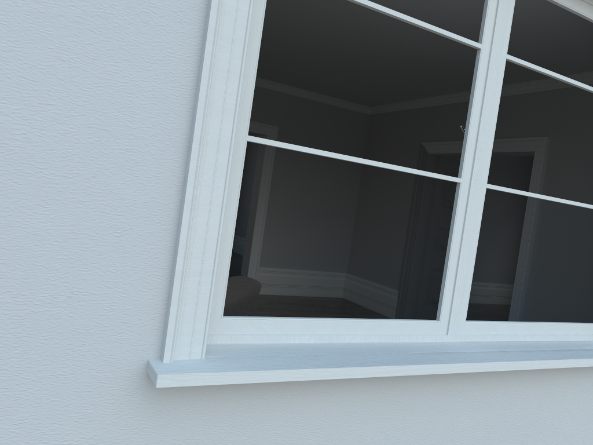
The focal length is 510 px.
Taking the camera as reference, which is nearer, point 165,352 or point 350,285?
point 165,352

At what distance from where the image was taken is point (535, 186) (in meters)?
4.84

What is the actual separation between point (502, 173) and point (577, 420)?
22.5 ft

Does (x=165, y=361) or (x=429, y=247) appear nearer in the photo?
(x=165, y=361)

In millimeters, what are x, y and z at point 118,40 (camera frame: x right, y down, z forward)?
(-462, -464, 1334)

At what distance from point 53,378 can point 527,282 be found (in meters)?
4.48

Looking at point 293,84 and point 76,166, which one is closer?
point 76,166

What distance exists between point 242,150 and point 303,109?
532cm

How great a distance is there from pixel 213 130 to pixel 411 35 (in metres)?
3.19

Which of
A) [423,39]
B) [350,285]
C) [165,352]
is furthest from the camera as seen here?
[350,285]

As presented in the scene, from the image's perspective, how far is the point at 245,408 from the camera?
1612 mm

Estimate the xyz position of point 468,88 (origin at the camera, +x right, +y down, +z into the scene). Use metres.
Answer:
(1.86, -1.40, 5.54)

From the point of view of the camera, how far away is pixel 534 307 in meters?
4.73

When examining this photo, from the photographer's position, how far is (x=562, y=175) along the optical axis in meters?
4.63

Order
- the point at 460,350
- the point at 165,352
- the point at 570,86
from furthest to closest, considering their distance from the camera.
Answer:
the point at 570,86 → the point at 460,350 → the point at 165,352

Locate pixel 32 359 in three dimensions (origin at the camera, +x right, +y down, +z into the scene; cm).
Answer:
(-67, 36, 131)

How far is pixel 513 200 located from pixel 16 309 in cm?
888

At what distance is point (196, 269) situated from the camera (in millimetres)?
1478

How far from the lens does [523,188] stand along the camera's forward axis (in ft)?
29.6

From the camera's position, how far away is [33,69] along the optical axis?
49.2 inches

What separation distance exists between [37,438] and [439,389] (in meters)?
1.40

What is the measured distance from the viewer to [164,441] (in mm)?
1497

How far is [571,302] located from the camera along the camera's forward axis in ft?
14.5
